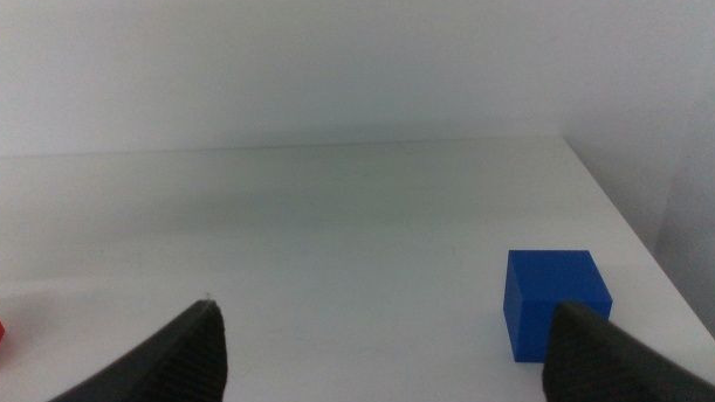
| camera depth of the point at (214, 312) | 11 cm |
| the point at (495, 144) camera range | 64 cm |
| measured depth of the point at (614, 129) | 65 cm |
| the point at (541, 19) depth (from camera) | 59 cm |
